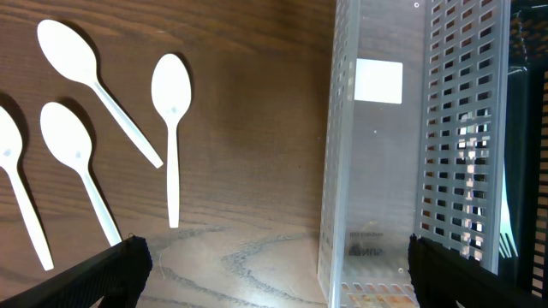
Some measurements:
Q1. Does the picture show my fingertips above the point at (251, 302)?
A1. yes

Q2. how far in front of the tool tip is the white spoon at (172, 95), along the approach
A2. 0.203 m

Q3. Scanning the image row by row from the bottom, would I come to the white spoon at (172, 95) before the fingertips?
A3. no

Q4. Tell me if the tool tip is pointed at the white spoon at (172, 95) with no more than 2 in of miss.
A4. no

